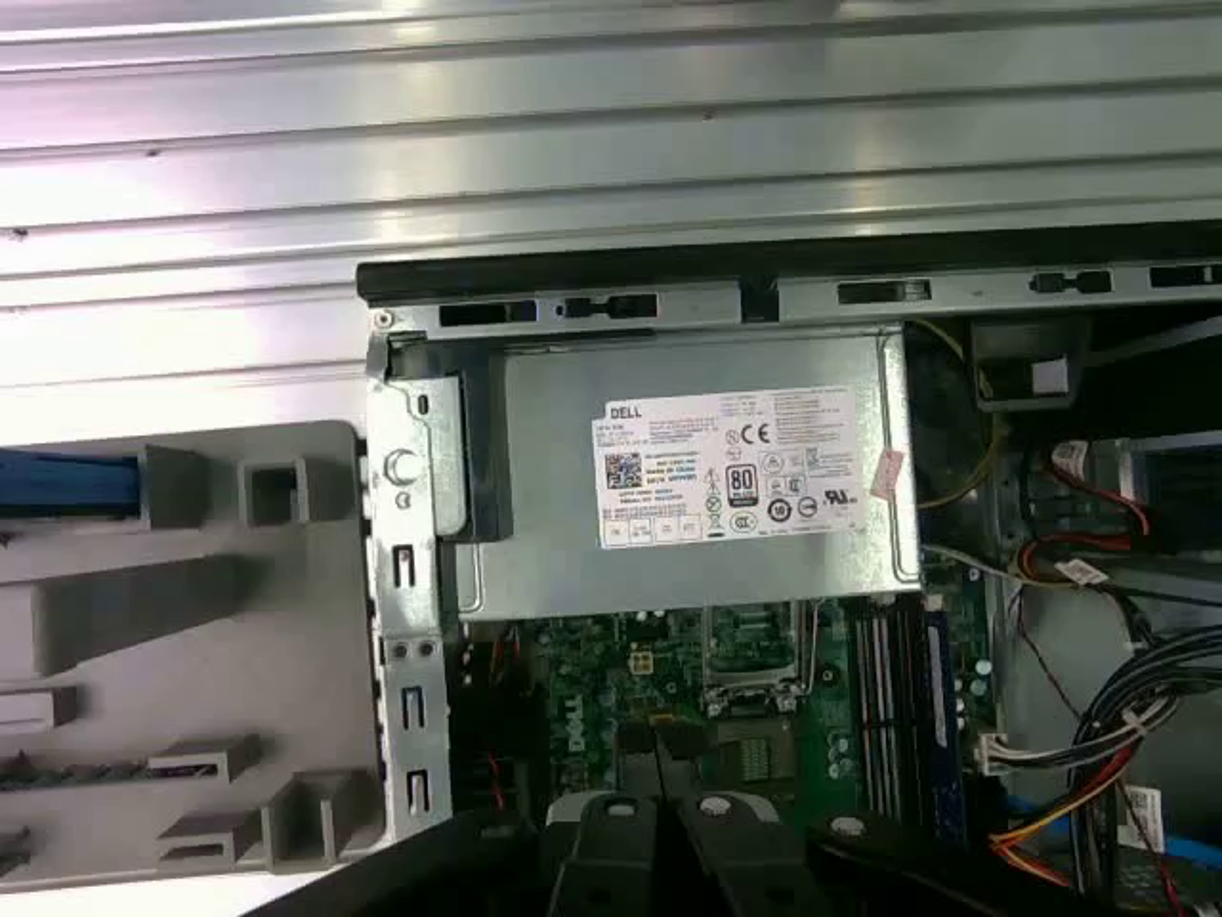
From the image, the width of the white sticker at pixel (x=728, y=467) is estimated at 4 cm.
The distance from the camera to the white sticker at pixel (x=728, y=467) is 22 cm.
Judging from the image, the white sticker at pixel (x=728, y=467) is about 8 cm long.
